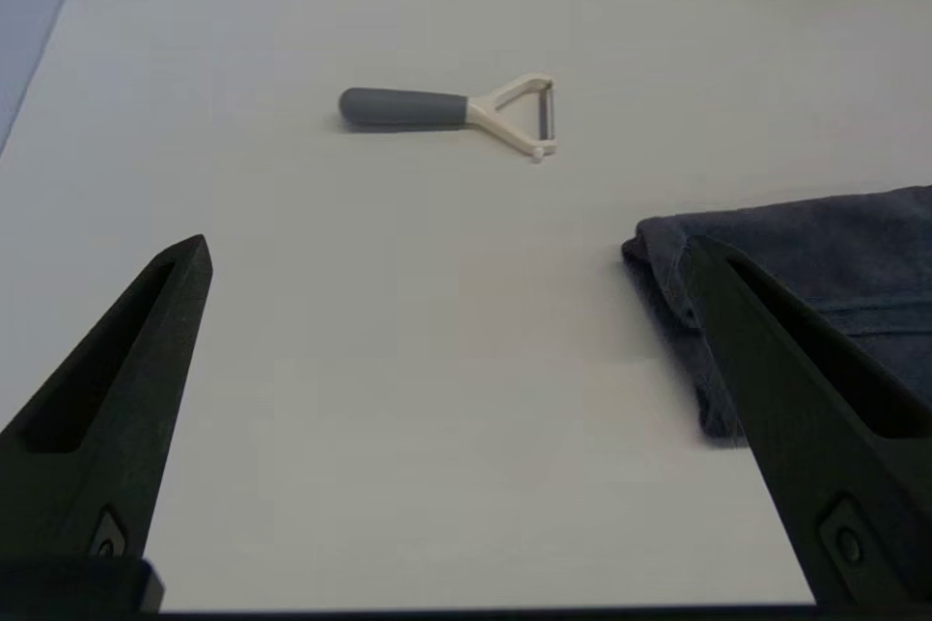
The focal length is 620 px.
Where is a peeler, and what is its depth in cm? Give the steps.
Pixel: (450, 111)
Endpoints: (352, 124), (552, 117)
Apparent size = √((552 - 352)² + (124 - 117)²) = 200 px
Physical size ≈ 13.4 cm
Distance from the camera = focal length · physical size / apparent size = 620 · 13.4 / 200 = 41.5 cm
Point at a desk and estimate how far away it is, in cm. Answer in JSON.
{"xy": [359, 362], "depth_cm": 33.4}
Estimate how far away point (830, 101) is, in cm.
39.9
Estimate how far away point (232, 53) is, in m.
0.480
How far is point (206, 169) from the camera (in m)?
0.419
